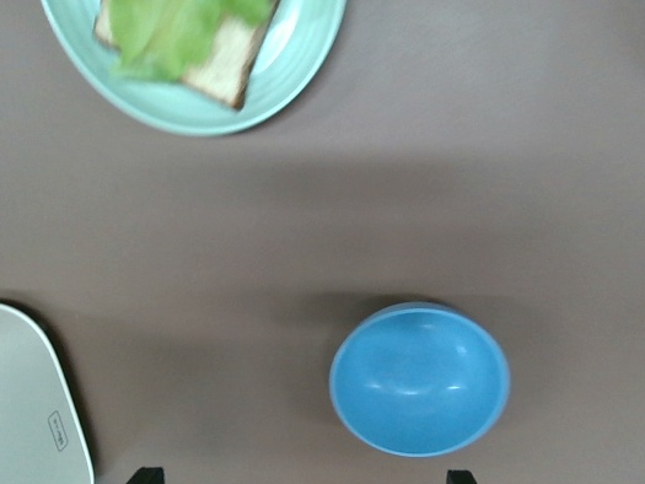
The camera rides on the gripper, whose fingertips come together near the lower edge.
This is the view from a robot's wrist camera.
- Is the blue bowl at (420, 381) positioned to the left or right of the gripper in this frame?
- right
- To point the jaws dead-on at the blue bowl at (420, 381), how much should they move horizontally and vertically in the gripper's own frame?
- 3.2 in right / 1.2 in down
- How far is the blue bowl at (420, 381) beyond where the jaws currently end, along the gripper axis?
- 9.8 in
